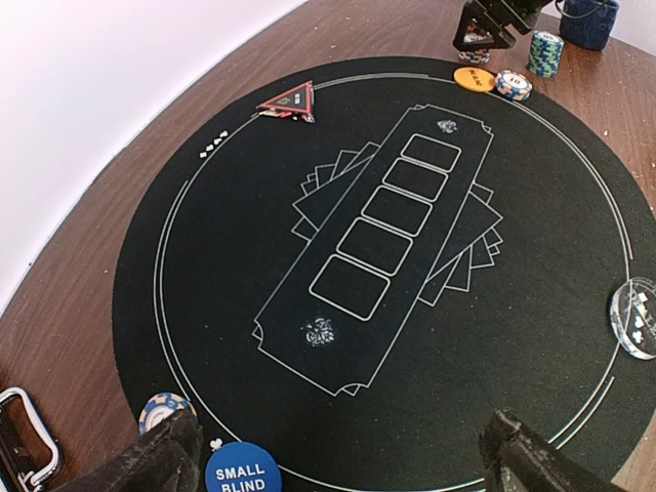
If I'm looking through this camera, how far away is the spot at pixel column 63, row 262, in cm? About 28.2 centimeters from the camera.
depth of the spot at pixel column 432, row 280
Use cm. About 22.2 centimeters from the camera.
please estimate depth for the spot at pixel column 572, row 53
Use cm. Roughly 37.0 centimeters from the viewpoint.
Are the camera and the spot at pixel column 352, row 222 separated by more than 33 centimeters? No.
